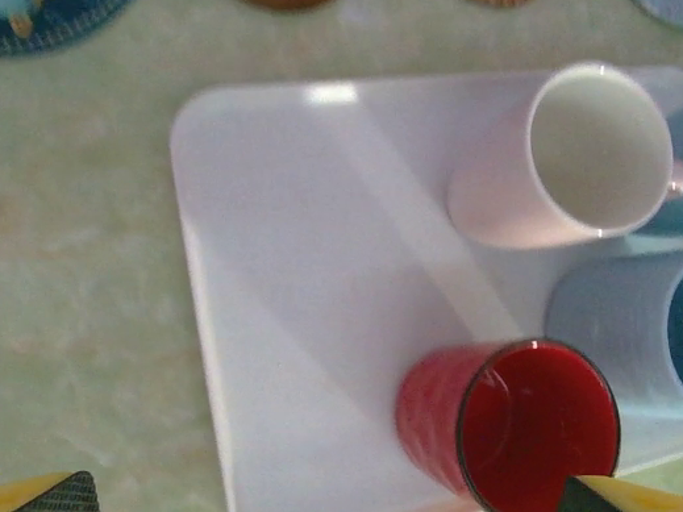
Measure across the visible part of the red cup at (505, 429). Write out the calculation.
True span ≈ 8.5 cm
Edge pixels: (464, 492), (562, 344)
Apparent span = √((562 - 464)² + (492 - 344)²) = 178 px
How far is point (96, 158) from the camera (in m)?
0.284
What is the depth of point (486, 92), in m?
0.341
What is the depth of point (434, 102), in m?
0.331
